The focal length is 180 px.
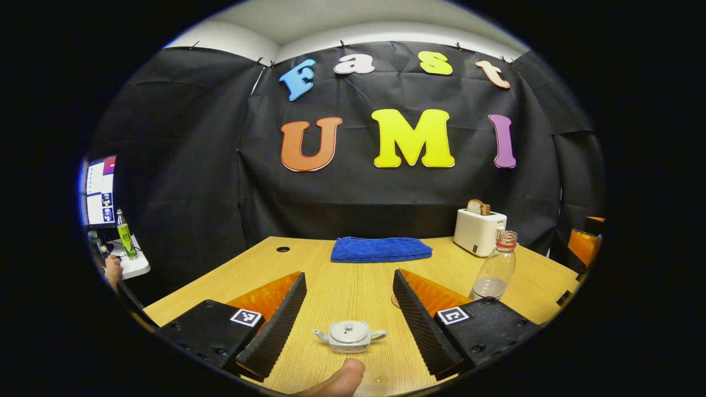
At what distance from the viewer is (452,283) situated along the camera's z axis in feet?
1.148

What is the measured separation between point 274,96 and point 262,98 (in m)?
0.074

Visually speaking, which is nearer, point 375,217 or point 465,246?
point 465,246

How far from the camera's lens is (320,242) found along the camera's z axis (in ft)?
2.344

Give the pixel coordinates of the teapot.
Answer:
(348,336)

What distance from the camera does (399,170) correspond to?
0.675m

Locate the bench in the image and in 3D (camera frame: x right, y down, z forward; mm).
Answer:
[358,281], at (18, 233, 415)

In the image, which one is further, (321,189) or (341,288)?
(321,189)

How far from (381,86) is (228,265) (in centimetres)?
103.0

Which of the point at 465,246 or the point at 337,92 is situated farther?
the point at 337,92

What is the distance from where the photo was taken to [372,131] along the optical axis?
2.268ft

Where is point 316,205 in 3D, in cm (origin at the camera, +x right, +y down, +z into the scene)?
(-14.9, 1.8, 73.6)

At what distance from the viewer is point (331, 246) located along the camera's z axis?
0.673 meters

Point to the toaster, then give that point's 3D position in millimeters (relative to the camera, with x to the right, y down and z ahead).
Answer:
(477,232), at (410, 111, 461)

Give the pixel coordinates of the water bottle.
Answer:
[496, 267]

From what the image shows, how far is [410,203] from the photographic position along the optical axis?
2.193ft

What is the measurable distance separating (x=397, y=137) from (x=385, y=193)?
26.9cm

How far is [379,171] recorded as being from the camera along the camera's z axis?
0.691m

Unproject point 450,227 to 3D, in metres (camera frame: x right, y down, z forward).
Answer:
(0.420, 0.125, 0.664)

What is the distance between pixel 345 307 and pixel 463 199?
0.628m

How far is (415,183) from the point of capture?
0.663 meters
